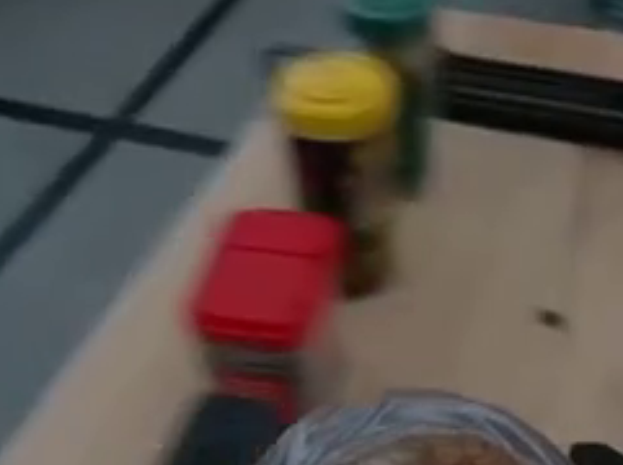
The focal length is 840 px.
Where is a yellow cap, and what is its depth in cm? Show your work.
Pixel: (334, 86)
Endpoints: (275, 96), (396, 96)
Apparent size = 396 - 275 = 121 px
True size ≈ 4.8 cm
Depth = focal length × true size / apparent size = 840 × 4.8 / 121 = 33.3 cm
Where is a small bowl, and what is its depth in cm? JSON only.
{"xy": [347, 432], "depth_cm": 8.2}
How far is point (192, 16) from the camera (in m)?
2.441
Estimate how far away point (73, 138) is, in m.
2.068
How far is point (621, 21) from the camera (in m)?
1.887
